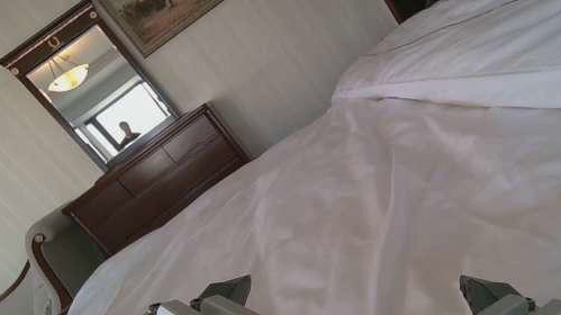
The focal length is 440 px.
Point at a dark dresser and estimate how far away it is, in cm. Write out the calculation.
Position in the image: (195, 152)
Opposite edges: (88, 233), (227, 129)
Size in pixels = sqrt((227 - 88)^2 + (233 - 129)^2) = 174 px
Physical size ≈ 113.9 cm
Depth = focal length * physical size / size in pixels = 440 * 113.9 / 174 = 288.0 cm
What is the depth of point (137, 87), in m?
3.18
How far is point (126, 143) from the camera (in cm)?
323.3
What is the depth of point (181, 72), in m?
3.25
